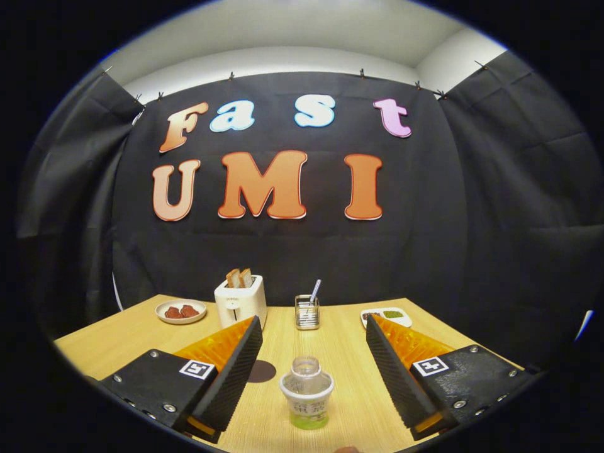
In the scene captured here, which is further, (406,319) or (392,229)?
(392,229)

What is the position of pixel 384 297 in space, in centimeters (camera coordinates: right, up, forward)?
(34.1, -33.9, 76.0)

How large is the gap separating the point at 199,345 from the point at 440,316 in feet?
3.455

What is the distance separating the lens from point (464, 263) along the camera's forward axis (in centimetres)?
74.1

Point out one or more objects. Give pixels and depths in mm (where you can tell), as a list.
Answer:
- dark round coaster (262,371): 327 mm
- small clear bottle (306,393)
- wooden table (113,343)
- clear glass cup (306,312)
- white toaster (240,301): 473 mm
- white dish (386,316)

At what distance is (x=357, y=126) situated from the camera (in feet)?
2.607

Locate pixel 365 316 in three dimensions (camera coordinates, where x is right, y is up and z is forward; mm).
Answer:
(204, -336, 593)

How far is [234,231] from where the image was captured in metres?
0.779

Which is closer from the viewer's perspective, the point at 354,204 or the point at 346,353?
the point at 346,353

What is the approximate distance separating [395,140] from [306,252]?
69.4 centimetres

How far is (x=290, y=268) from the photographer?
2.504ft

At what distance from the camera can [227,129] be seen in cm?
80.7

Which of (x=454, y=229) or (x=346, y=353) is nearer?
(x=346, y=353)

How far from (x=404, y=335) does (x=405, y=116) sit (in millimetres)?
1120

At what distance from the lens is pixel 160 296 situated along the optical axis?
0.731 m

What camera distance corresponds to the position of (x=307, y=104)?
0.808 metres

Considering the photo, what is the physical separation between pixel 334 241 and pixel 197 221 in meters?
0.572

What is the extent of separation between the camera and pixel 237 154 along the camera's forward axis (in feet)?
2.574
